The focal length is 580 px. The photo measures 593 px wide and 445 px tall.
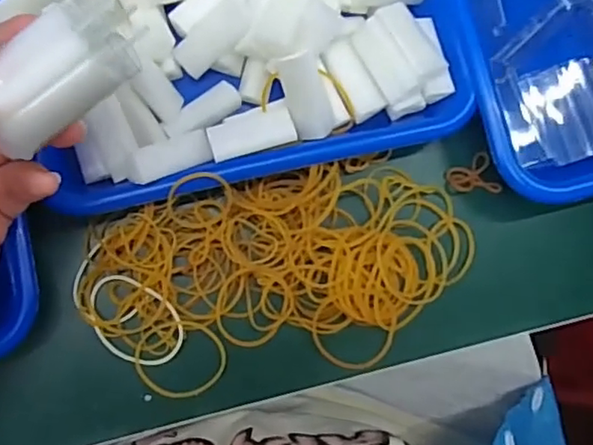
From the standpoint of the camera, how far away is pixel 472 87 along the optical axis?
0.326 m

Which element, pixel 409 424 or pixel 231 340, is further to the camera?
pixel 409 424

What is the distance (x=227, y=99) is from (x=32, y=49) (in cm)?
13.9

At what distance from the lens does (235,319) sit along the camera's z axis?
1.059ft

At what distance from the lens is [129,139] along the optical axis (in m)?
0.300

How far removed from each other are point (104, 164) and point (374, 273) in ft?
0.509

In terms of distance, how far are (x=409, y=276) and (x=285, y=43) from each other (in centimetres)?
14.4

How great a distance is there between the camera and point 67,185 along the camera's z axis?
0.980 feet

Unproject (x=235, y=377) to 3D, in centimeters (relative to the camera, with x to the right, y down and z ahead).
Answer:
(-3.5, 8.4, 32.1)

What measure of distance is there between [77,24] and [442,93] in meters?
0.207

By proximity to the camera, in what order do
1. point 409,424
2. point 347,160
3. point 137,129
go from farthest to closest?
point 409,424, point 347,160, point 137,129

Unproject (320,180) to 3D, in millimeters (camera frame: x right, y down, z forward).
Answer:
(11, -23, 314)

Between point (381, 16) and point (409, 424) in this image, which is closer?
point (381, 16)

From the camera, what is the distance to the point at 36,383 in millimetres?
306

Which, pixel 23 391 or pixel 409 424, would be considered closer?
pixel 23 391

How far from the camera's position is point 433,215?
1.131 feet

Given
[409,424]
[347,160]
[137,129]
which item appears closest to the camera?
[137,129]

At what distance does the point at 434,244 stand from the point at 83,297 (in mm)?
198

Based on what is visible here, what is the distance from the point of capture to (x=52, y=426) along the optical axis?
30.0 centimetres

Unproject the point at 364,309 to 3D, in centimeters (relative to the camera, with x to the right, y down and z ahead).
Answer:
(3.4, 4.5, 31.9)

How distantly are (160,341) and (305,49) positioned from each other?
0.569ft

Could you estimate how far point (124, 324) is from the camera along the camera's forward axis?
312mm

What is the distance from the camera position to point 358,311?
31.9cm
